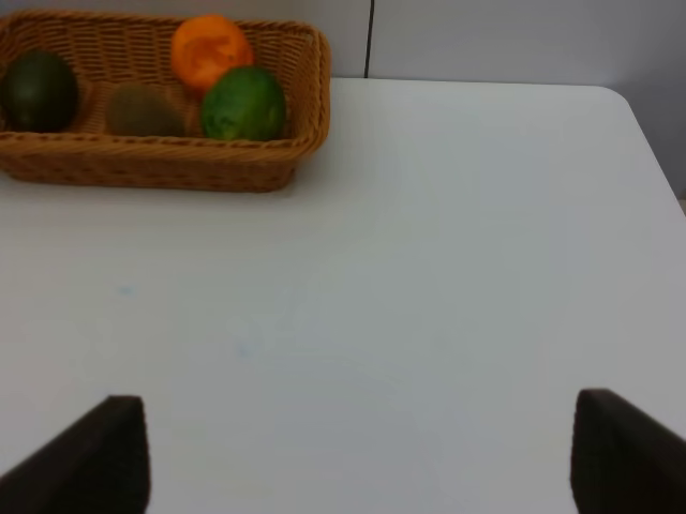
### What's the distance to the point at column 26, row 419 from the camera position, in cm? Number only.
39.9

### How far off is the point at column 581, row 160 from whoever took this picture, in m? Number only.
0.596

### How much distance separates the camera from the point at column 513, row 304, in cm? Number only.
47.8

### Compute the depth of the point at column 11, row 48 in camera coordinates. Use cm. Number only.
58.2

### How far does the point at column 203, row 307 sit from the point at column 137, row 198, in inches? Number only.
5.1

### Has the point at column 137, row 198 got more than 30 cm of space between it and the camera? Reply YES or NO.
YES

